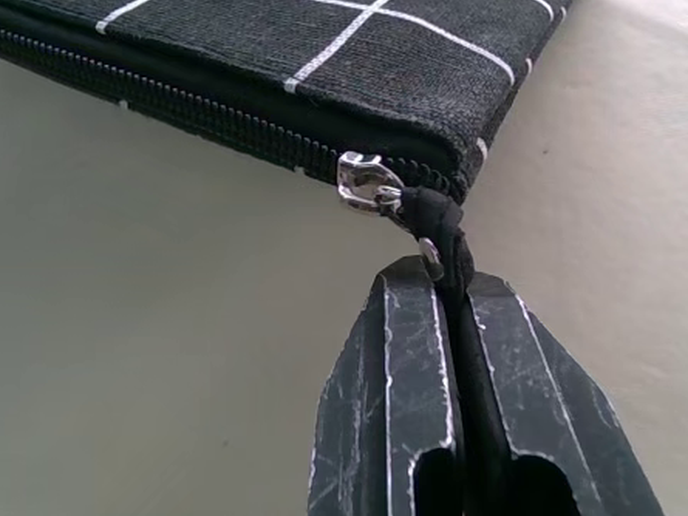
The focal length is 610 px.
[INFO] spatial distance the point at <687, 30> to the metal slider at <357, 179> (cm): 11.5
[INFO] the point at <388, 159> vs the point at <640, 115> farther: point at <640, 115>
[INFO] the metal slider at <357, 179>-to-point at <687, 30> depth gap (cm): 5.7
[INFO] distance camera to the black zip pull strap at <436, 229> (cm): 8.5
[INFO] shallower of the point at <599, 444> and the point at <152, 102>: point at <599, 444>
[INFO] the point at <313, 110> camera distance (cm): 9.5
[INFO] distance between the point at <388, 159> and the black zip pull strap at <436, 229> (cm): 1.4
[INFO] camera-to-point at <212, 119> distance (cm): 10.4
